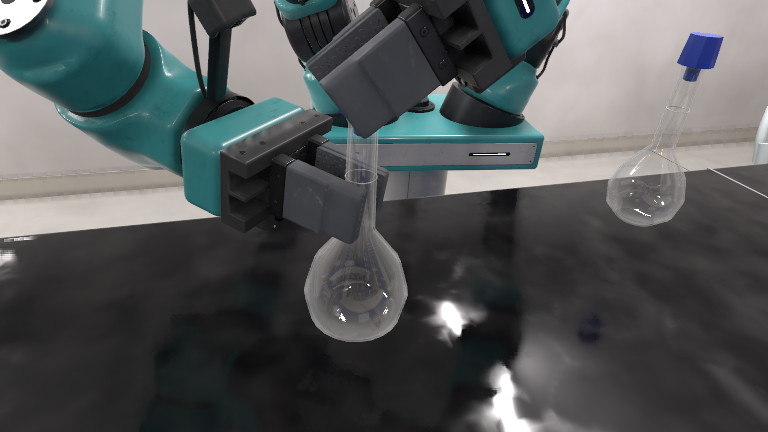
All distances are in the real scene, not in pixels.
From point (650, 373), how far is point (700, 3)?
10.445ft

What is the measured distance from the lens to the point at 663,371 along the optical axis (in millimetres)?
324

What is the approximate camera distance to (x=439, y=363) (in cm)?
32.0

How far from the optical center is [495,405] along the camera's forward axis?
294 mm

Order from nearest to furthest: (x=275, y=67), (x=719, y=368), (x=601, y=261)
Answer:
(x=719, y=368), (x=601, y=261), (x=275, y=67)

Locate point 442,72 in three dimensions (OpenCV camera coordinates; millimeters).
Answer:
(30, -75, 235)

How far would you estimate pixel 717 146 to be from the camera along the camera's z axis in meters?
3.261

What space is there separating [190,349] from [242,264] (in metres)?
0.099

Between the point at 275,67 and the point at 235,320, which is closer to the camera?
the point at 235,320

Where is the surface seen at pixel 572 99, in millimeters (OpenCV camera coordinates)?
(1151, -711, 2766)

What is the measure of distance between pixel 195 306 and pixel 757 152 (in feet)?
4.733

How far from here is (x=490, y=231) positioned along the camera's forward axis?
0.471 metres

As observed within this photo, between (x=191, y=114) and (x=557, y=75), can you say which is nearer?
(x=191, y=114)

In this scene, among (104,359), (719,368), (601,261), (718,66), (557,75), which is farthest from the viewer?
(718,66)

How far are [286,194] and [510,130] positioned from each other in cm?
75.5

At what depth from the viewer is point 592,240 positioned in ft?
1.531

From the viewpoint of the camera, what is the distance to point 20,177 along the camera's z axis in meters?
2.133

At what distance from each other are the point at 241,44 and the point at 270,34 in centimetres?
14.2

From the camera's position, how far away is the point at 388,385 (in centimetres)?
30.3

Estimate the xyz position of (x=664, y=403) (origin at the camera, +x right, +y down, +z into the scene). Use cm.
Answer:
(18.7, 12.5, 30.1)

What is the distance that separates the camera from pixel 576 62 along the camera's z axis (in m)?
2.640

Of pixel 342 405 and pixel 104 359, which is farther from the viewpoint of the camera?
pixel 104 359

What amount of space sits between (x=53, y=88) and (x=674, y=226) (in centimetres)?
57.0
